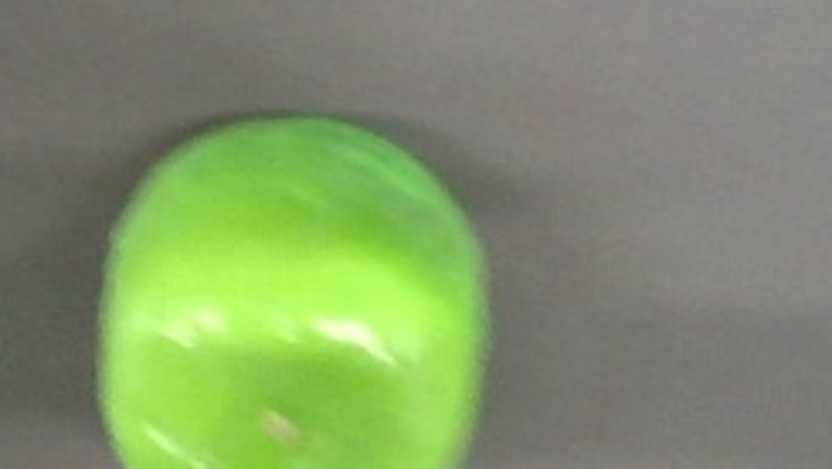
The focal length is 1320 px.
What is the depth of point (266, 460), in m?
0.213
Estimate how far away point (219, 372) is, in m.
0.212
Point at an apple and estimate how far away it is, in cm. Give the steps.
Position in the image: (293, 338)
Endpoints: (100, 339), (487, 339)
Span in pixels = 487 - 100 = 387 px
Real span ≈ 6.6 cm
Depth = focal length · real span / span in pixels = 1320 · 6.6 / 387 = 22.5 cm
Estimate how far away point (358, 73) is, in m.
0.270
